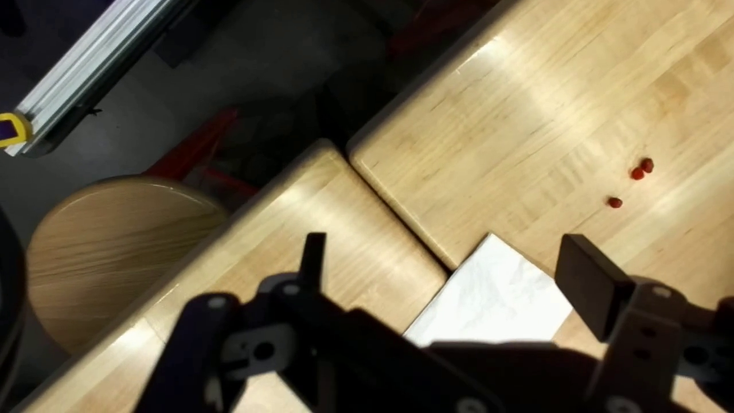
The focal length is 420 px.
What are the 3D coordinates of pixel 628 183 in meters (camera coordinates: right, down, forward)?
(0.184, -0.017, 0.298)

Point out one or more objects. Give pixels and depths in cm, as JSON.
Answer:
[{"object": "table", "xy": [533, 125], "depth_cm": 27.8}]

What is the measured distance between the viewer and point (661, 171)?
0.298m

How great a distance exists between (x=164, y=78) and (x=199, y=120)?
0.136 meters

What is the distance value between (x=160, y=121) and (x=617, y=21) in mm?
1185

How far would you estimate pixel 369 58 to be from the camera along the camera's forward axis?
119.3 centimetres

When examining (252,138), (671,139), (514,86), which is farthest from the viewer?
(252,138)

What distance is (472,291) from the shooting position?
309mm

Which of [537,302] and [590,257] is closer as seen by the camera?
[590,257]

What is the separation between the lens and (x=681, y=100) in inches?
11.14

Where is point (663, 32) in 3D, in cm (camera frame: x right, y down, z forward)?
(18.7, -11.1, 26.7)

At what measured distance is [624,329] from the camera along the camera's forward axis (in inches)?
3.68

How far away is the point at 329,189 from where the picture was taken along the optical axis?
278mm

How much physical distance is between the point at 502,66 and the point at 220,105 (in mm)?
1071

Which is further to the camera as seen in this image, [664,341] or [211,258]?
[211,258]

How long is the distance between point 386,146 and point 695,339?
0.633 feet

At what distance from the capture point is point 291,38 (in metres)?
1.157

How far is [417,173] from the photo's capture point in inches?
11.03
